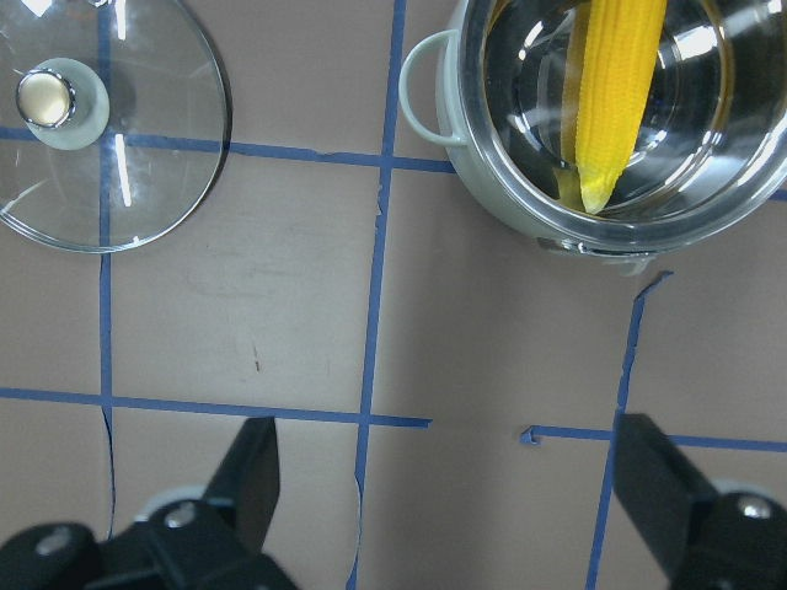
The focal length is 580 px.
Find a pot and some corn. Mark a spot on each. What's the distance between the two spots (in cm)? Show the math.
Pot: pixel (708, 160), depth ≈ 43.3 cm
Corn: pixel (624, 27), depth ≈ 40.3 cm
Gap in the image plane ≈ 11.5 cm
Depth gap = 43.3 - 40.3 = 3.0 cm
Straight-line distance = sqrt(gap in the image plane^2 + depth gap^2) = sqrt(11.5^2 + 3.0^2) = 11.9 cm
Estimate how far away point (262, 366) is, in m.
0.530
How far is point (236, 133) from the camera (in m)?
0.490
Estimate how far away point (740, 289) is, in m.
0.525
